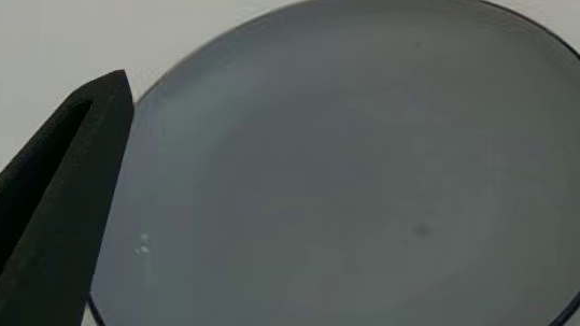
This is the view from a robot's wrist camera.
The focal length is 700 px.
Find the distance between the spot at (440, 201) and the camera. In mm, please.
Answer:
276
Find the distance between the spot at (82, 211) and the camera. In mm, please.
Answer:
98
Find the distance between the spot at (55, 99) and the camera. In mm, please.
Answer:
409
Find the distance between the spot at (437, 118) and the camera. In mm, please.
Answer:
305
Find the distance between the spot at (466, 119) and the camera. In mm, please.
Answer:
300
